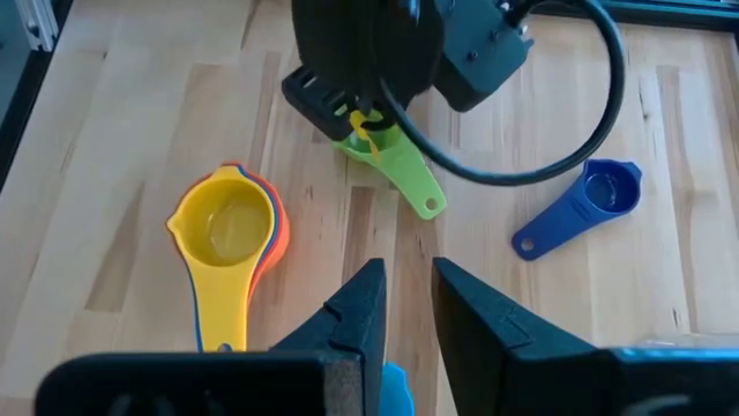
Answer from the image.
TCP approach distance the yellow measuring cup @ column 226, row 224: 18.0 cm
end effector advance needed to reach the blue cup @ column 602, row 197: 23.8 cm
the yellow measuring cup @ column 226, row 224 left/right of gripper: Left
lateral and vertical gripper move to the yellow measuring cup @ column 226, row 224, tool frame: Left by 13.0 cm; down by 6.0 cm
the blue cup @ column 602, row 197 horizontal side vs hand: Right
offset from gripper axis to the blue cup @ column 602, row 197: Right by 20.1 cm; down by 5.6 cm
